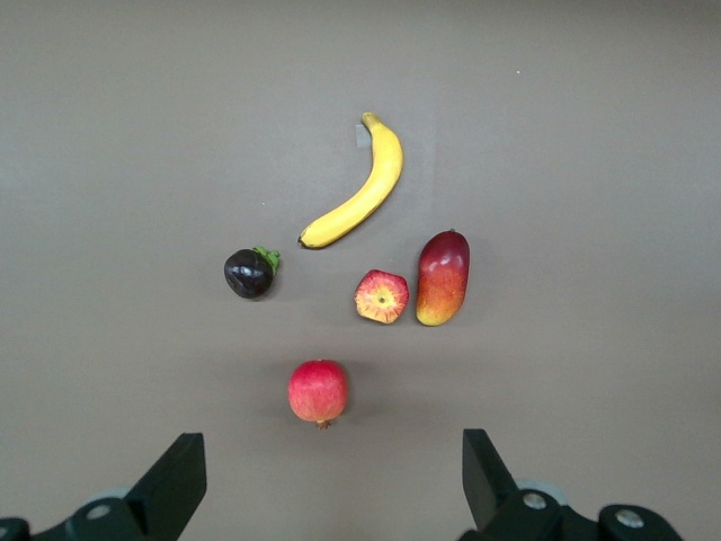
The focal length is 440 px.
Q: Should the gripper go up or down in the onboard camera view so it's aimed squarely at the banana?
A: Head up to aim at the banana.
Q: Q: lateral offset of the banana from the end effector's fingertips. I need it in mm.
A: It's 28 millimeters left.
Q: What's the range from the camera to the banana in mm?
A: The banana sits about 545 millimeters away.
